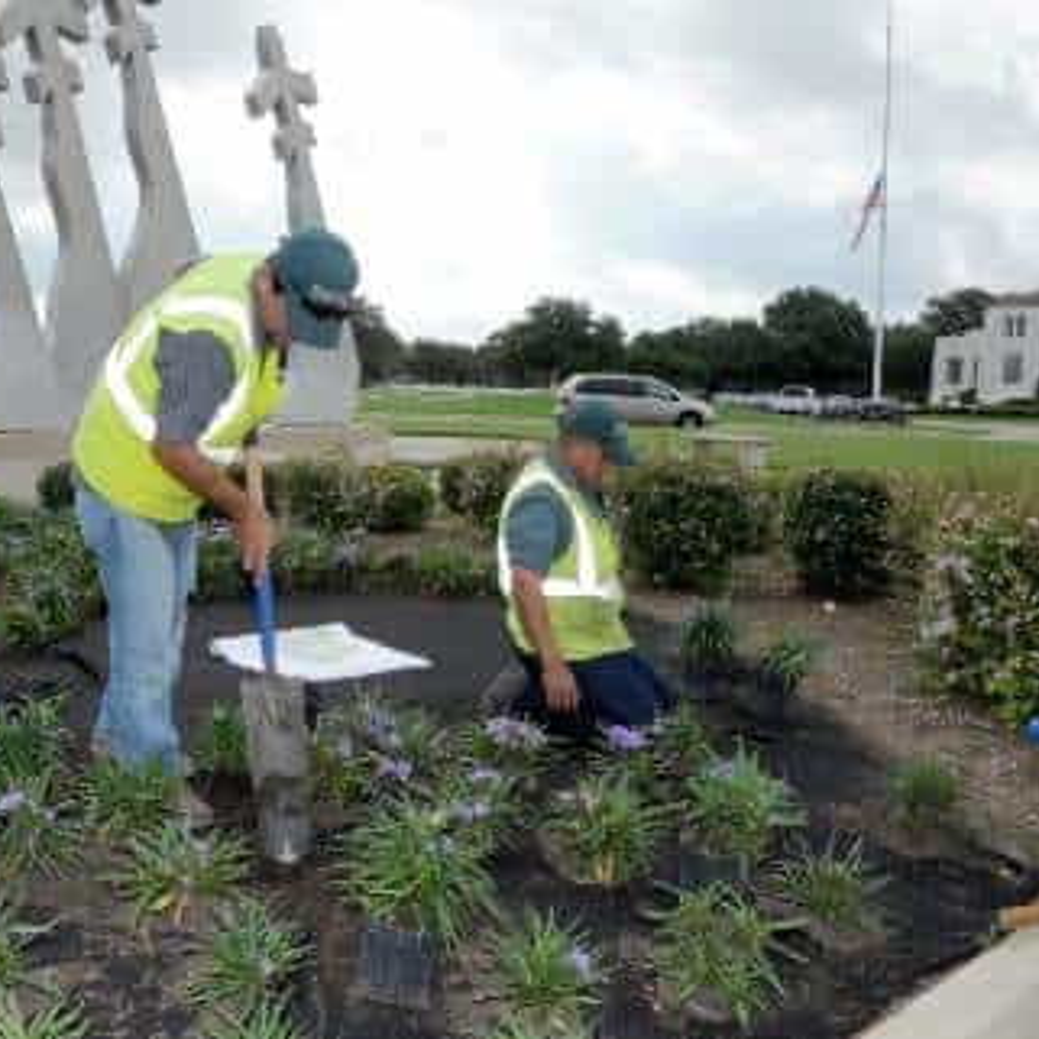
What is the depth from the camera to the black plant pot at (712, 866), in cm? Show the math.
Edge pixels: (675, 868), (748, 875)
Actual span across the view ≈ 20.7 cm
Apparent span = √((748 - 675)² + (875 - 868)²) = 73 px
Focal length ≈ 1190 px
Depth = focal length × actual span / apparent span = 1190 × 20.7 / 73 = 337.4 cm
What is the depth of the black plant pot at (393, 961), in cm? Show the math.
Edge pixels: (398, 926), (398, 1008)
Actual span across the view ≈ 19.8 cm
Apparent span = 1008 - 926 = 82 px
Depth = focal length × actual span / apparent span = 1190 × 19.8 / 82 = 287.3 cm
